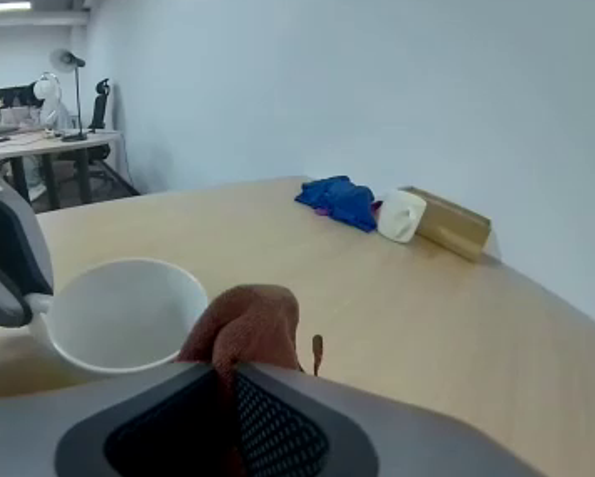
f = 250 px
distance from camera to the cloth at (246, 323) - 11 cm
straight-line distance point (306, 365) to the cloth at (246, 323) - 14 cm
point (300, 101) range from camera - 83 cm
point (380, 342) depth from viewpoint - 27 cm
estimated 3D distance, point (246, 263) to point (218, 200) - 24 cm
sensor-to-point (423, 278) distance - 42 cm
